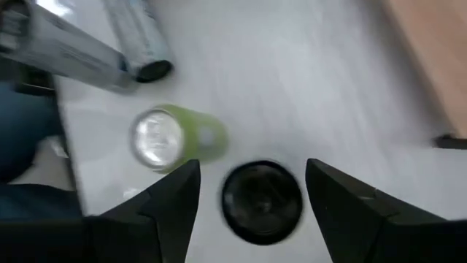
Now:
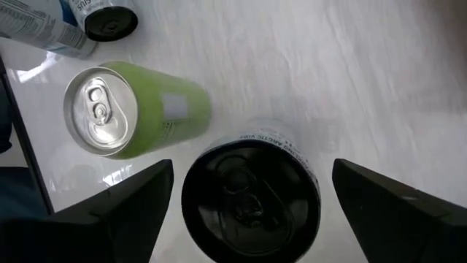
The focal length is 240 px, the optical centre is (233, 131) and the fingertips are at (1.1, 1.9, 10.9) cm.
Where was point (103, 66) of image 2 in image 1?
[161, 108]
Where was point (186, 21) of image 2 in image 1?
[210, 70]
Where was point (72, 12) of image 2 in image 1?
[125, 62]
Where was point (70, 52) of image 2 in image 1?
[118, 90]
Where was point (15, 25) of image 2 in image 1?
[88, 73]
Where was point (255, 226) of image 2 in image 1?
[264, 214]
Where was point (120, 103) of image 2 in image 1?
[170, 134]
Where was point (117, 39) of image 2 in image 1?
[152, 80]
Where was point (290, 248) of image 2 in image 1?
[282, 232]
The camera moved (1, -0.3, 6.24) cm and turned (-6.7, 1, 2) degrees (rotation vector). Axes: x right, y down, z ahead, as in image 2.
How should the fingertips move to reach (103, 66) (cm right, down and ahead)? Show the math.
In image 1: (161, 108)
Lens distortion: small
With the camera's turn undone = (161, 108) rotated by (6.7, -1, -2) degrees = (154, 82)
Parallax in x = 154 - 103 = 51 px
Pixels from centre = 154 - 233 = -79 px
Depth = (focal length * move right - pixels from centre * move ahead) / parallax = (240 * 1 - (-79) * 6.24) / 51 = (240 - (-492.96)) / 51 = 732.96 / 51 = 14.4 cm
Right of the camera = (x - centre x) * depth / focal length = (103 - 233) * 14.4 / 240 = -7.8 cm
Down from the camera = (y - centre y) * depth / focal length = (66 - 131) * 14.4 / 240 = -3.9 cm
From the fingertips = (right, down, depth) - fingertips = (-7.8, -3.9, 14.4) - (1.1, 1.9, 10.9) = (-8.9, -5.8, 3.5) cm
Is that point where the fingertips would close? no
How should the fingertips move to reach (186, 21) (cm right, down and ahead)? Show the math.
In image 1: (210, 70)
Lens distortion: small
With the camera's turn undone = (210, 70) rotated by (6.7, -1, -2) degrees = (202, 40)
Parallax in y = 40 - 21 = 19 px
Pixels from centre = 40 - 131 = -91 px
Depth = (focal length * move down - pixels from centre * move ahead) / parallax = (240 * (-0.3) - (-91) * 6.24) / 19 = (-72 - (-567.84)) / 19 = 495.84 / 19 = 26.1 cm
Right of the camera ~ -5.2 cm
Down from the camera ~ -12.1 cm
From the fingertips = (right, down, depth) - fingertips = (-5.2, -12.1, 26.1) - (1.1, 1.9, 10.9) = (-6.3, -14.0, 15.2) cm
Is that point where the fingertips would close? no
